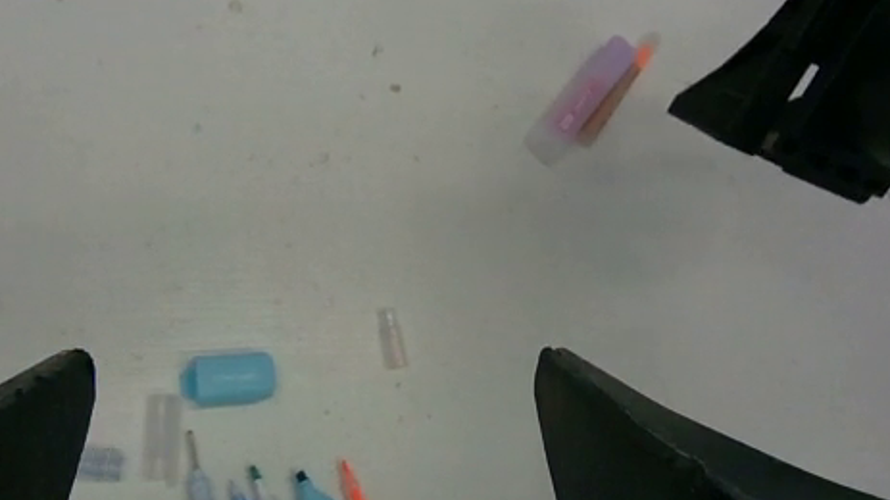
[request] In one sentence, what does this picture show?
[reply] A pale, speckled surface holds a few small plastic-looking items and pen-like tips, with dark gripper parts at the edges of the view.
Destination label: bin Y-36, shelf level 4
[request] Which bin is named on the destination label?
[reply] Bin Y-36
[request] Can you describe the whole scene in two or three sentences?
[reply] A mostly bare, off-white surface with small dark specks fills the view. A stubby light blue piece and several pointed, pen-like items sit toward the lower left, a small clear piece lies near the middle, and a purple item rests beside an orange-tipped one toward the upper right. Black parts reach in from the lower corners and the upper right.
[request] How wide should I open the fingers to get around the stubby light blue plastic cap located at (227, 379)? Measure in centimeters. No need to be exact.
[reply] 3 cm
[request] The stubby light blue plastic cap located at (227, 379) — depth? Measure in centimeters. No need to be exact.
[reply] 37 cm
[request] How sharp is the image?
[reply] It is rather soft and slightly blurry.
